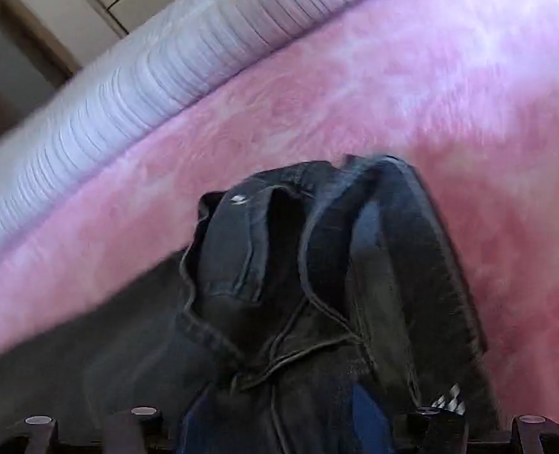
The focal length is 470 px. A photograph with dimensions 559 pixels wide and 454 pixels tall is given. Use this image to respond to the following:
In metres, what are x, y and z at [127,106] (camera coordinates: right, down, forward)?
(-0.241, -0.196, 0.713)

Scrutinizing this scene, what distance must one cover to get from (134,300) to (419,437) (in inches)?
12.62

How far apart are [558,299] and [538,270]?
0.019 meters

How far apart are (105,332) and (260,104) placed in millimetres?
324

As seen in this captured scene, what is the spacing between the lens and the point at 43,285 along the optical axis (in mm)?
583

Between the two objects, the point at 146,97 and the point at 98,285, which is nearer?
the point at 98,285

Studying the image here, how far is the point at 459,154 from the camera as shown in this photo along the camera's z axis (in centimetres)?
27.6

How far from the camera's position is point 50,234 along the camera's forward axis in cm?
72.4

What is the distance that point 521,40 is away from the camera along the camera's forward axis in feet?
1.060

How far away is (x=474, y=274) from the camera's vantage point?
20.6 cm

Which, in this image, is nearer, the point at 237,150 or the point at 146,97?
the point at 237,150

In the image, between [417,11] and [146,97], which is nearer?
[417,11]

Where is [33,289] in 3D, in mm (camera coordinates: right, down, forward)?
(-346, 82, 596)

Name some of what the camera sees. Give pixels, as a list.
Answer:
- jeans (312, 279)

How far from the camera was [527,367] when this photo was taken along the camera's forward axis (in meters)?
0.159

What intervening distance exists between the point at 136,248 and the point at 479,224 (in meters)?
0.364

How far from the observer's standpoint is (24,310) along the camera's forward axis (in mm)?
561

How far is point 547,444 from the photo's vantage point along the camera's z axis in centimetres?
7.3
